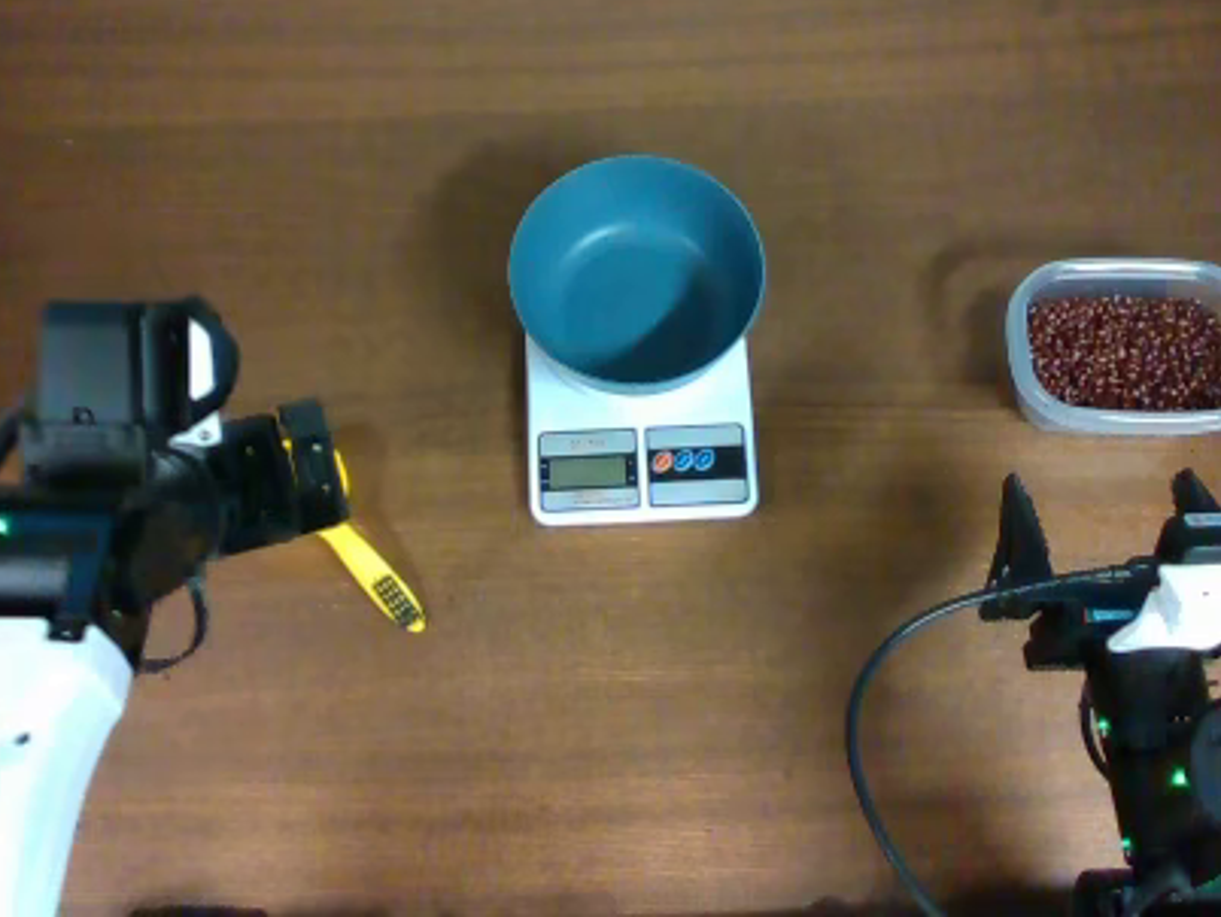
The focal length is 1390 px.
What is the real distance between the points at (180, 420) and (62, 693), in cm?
14.8
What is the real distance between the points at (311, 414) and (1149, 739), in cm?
44.4
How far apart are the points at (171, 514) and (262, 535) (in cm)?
13.7
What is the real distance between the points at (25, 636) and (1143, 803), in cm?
51.0
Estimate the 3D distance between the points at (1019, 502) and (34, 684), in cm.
49.8
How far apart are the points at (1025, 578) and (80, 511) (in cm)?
45.2
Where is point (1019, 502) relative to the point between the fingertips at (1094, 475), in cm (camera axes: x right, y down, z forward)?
-5.0, 1.3, -2.7
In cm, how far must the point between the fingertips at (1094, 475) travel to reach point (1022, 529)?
7.3
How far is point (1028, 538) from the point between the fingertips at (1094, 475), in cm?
7.7
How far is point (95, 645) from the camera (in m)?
0.490
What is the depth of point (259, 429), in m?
0.678
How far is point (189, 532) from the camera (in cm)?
60.1
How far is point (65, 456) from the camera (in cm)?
55.5
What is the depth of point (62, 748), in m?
0.476
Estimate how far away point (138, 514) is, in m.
0.519
